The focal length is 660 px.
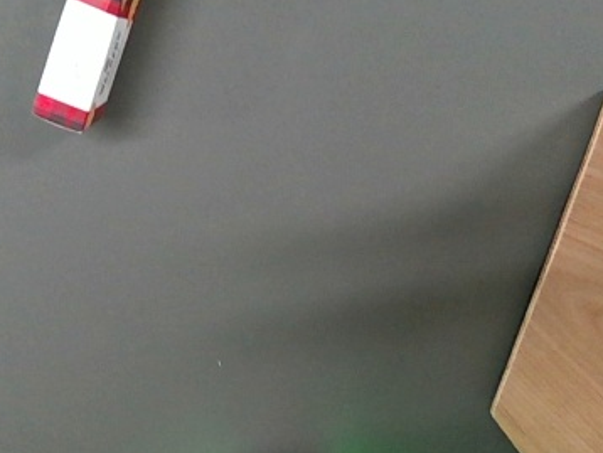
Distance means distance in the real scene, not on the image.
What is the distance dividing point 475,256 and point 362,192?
0.448 feet

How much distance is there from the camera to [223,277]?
2.129ft

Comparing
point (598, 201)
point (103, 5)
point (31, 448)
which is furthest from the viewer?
point (31, 448)

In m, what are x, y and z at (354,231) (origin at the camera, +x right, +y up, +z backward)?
(0.050, -0.006, -0.655)

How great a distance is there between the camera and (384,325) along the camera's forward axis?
690 millimetres

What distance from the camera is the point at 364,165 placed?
25.12 inches

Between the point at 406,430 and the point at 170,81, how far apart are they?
17.75 inches

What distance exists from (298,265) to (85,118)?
0.857ft

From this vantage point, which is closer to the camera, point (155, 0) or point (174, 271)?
point (155, 0)

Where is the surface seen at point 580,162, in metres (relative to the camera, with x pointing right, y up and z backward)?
(0.264, 0.059, -0.669)

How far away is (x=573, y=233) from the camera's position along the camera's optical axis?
65.8 centimetres

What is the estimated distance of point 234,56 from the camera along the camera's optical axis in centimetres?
59.1

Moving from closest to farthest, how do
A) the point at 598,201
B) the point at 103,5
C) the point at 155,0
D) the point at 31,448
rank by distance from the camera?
the point at 103,5 < the point at 155,0 < the point at 598,201 < the point at 31,448

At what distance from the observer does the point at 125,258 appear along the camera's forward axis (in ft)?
2.06

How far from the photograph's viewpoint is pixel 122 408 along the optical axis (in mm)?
674

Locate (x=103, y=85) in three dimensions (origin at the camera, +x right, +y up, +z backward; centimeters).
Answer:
(-16.0, 11.4, -52.2)

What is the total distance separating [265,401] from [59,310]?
0.24m

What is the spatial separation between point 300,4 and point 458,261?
0.964 feet

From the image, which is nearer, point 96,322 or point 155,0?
point 155,0

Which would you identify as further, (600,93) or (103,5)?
(600,93)

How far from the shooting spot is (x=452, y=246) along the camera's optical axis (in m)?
0.68

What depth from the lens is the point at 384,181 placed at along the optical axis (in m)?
0.65

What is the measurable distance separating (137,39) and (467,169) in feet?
1.08
